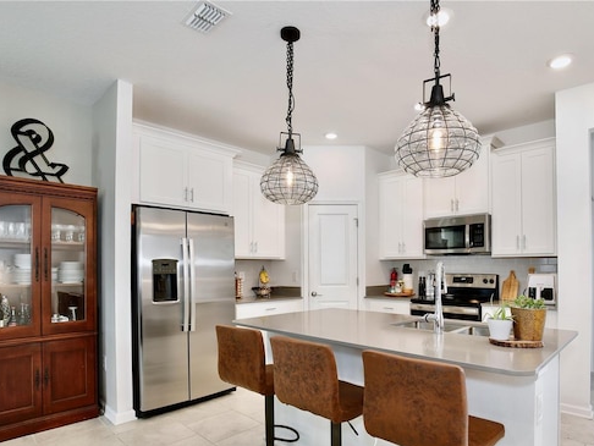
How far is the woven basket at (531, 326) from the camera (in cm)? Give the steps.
Opposite edges: (511, 312), (546, 312)
Physical size ~ 16.7 cm
Size in the image = 546 - 511 = 35 px
Focal length ~ 380 px
Depth = focal length * physical size / size in the image = 380 * 16.7 / 35 = 181.3 cm
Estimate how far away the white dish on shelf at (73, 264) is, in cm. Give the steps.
Opposite edges: (60, 264), (83, 265)
Physical size ~ 19.1 cm
Size in the image = sqrt((83 - 60)**2 + (265 - 264)**2) = 23 px
Depth = focal length * physical size / size in the image = 380 * 19.1 / 23 = 315.6 cm
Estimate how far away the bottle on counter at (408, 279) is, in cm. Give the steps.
Opposite edges: (407, 263), (408, 295)
Physical size ~ 41.6 cm
Size in the image = sqrt((408 - 407)**2 + (295 - 263)**2) = 32 px
Depth = focal length * physical size / size in the image = 380 * 41.6 / 32 = 494.0 cm
